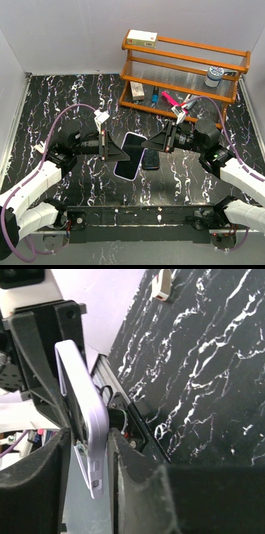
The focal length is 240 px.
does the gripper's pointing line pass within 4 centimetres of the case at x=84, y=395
Yes.
